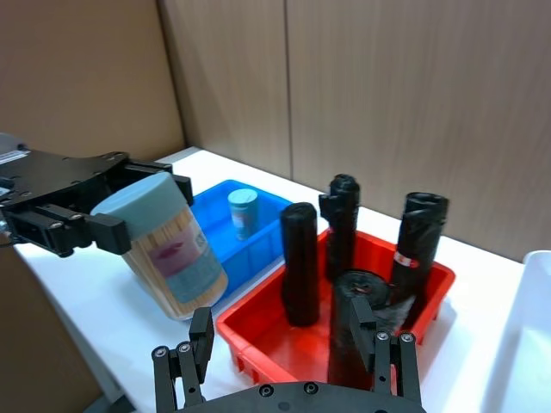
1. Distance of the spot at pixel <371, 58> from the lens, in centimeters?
It's about 53.4 cm away.
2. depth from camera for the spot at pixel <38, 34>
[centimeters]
65.3 cm.
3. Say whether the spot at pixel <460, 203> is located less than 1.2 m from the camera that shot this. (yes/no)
yes
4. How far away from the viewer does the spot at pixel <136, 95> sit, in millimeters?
That's 840 mm.
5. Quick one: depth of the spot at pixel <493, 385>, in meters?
It's 0.358 m away.
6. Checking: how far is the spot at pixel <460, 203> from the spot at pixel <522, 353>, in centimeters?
23.0 cm or so.
